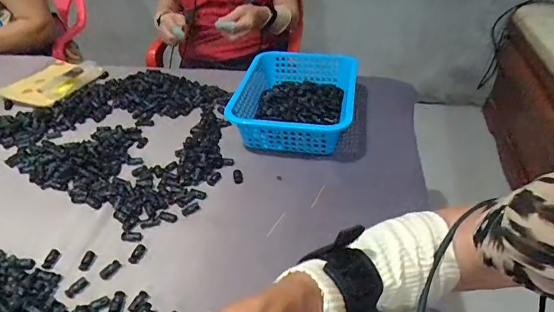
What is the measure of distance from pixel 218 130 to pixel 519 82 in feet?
3.178

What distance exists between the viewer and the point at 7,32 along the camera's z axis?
3.653ft

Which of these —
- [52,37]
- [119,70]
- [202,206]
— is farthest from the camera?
[52,37]

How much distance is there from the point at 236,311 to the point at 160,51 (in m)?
1.105

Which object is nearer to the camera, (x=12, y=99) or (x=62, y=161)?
(x=62, y=161)

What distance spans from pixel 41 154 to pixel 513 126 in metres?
1.407

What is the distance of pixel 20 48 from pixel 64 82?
14.56 inches

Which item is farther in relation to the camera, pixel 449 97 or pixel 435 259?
pixel 449 97

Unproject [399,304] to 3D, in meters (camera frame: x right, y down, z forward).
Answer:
(0.090, 0.110, 0.297)

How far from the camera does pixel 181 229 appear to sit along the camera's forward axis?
0.598m

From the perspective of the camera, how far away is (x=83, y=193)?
0.650 metres

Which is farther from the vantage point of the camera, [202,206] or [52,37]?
[52,37]

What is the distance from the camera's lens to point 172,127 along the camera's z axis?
0.799m

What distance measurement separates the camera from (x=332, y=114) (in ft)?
2.562

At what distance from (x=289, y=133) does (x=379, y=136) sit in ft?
1.452

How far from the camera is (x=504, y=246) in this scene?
0.855 feet

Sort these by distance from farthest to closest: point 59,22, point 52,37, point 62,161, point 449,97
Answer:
1. point 449,97
2. point 59,22
3. point 52,37
4. point 62,161

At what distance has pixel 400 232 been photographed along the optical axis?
30.9 centimetres

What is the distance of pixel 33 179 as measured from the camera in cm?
69.3

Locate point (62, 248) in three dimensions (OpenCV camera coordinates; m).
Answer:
(-0.299, 0.129, 0.560)

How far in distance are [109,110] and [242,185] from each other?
1.318ft

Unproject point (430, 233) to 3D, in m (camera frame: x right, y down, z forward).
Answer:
(0.120, 0.061, 0.314)

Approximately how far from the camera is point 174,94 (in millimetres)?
895
